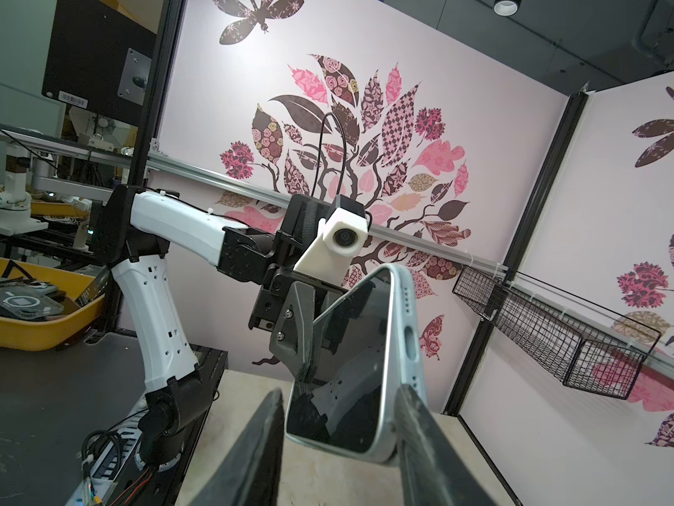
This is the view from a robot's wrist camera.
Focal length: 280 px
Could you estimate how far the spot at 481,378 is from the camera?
Roughly 88.4 cm
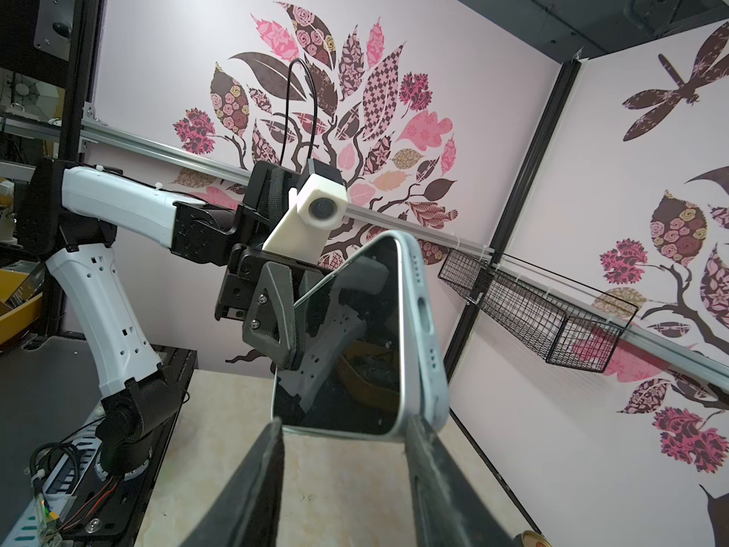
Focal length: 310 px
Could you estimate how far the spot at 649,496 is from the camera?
Roughly 56.0 cm
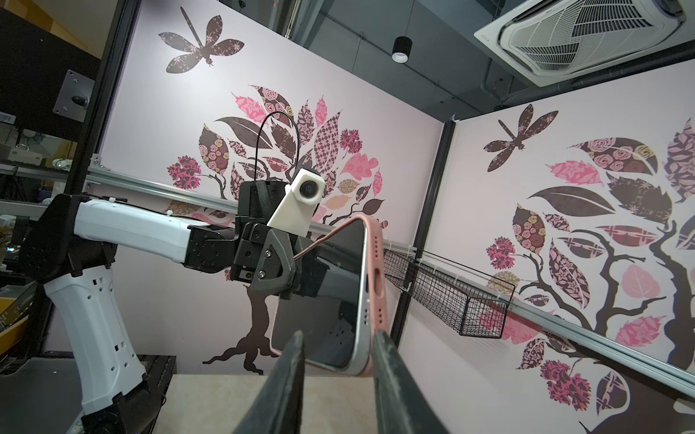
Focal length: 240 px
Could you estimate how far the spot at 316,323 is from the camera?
Roughly 15.4 cm
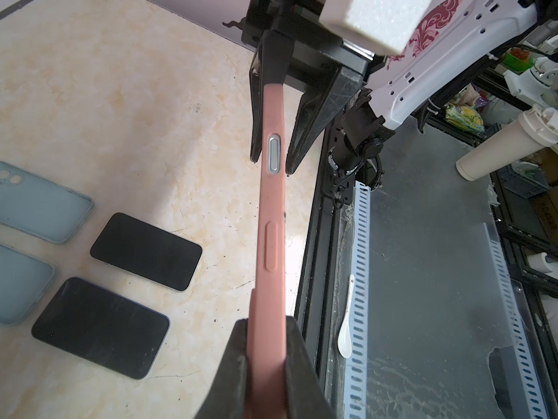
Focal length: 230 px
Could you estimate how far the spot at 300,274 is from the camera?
Roughly 42.0 cm
